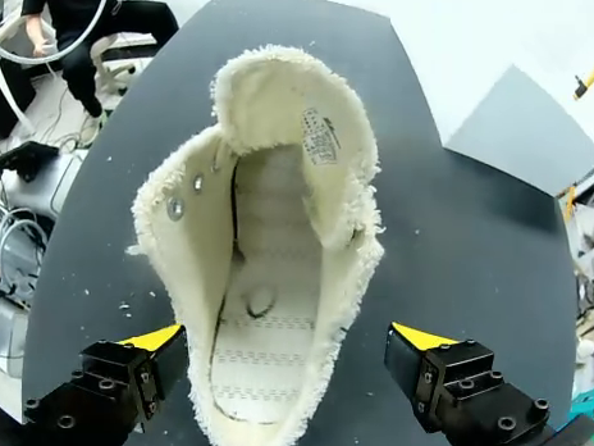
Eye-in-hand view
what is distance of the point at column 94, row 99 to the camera 93.9 centimeters
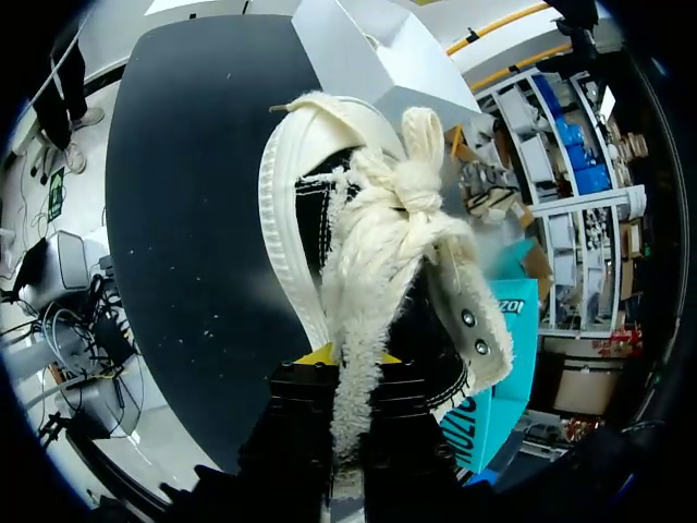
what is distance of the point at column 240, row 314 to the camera 25.2 centimeters
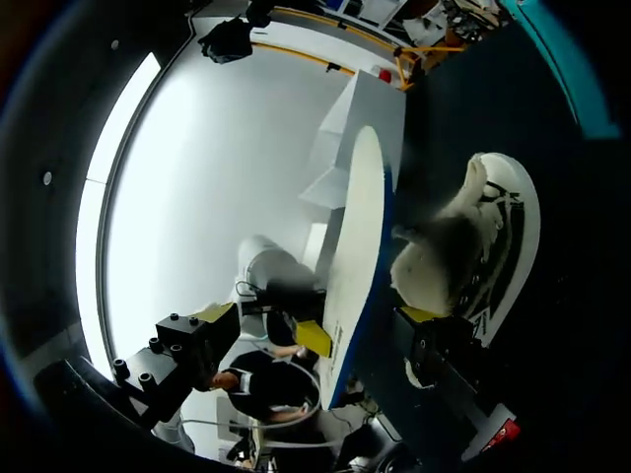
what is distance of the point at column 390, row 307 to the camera 31.8 centimeters
